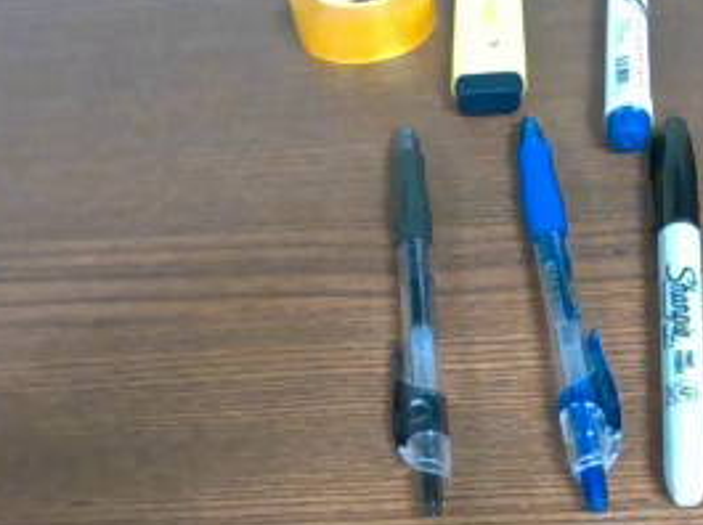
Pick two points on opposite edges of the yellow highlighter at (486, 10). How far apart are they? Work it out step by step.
Physical span ~ 2.5 cm
Edge pixels: (454, 10), (521, 10)
Span in the image = 521 - 454 = 67 px
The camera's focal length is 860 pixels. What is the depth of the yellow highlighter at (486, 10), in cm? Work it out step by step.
Distance from the camera = focal length * physical span / span in the image = 860 * 2.5 / 67 = 32.1 cm
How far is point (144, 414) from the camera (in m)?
0.242
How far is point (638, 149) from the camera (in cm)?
28.5
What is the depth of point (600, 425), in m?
0.221
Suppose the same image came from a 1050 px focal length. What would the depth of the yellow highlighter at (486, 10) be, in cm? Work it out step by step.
Distance from the camera = focal length * physical span / span in the image = 1050 * 2.5 / 67 = 39.2 cm
